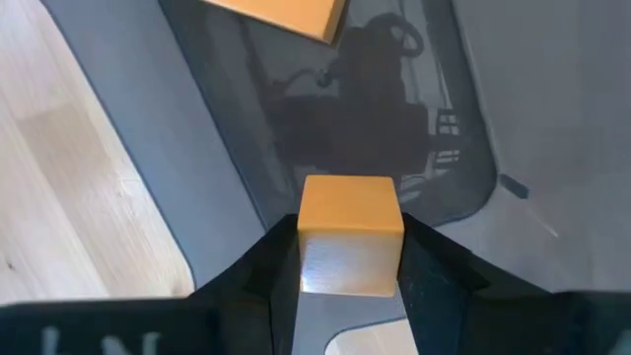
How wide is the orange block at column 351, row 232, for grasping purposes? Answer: 2.9 centimetres
